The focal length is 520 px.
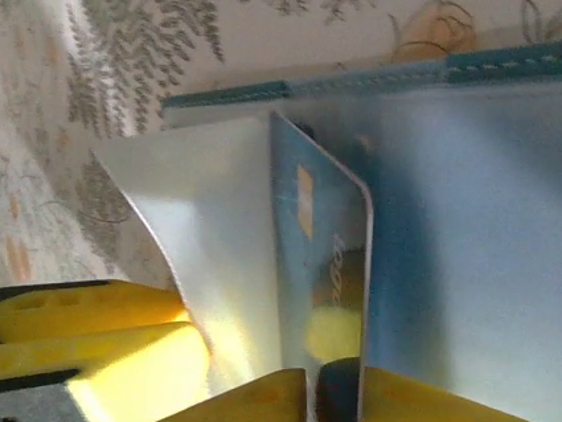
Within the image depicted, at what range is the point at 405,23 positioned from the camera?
0.306ft

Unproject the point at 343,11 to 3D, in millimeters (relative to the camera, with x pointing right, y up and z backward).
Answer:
(13, 41, -105)

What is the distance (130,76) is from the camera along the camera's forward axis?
0.192 meters

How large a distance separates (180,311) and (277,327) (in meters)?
0.049

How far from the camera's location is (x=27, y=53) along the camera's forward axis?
0.293 meters

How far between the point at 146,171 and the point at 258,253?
0.038 m

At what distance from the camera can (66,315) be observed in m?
0.167

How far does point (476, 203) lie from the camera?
8.2 cm

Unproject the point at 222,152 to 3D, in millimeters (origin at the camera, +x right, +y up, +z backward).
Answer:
(-14, 14, -127)

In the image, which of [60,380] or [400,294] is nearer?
[400,294]

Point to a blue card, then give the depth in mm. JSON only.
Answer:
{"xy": [325, 265], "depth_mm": 99}

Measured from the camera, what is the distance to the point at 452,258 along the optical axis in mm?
88

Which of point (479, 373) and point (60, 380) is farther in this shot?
point (60, 380)

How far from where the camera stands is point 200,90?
15.5cm

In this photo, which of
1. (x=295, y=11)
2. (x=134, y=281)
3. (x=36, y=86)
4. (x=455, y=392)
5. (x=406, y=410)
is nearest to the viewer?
(x=406, y=410)

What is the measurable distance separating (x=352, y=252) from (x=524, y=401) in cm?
3.7

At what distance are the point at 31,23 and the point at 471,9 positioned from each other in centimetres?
26.1

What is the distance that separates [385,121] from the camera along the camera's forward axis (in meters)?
0.095
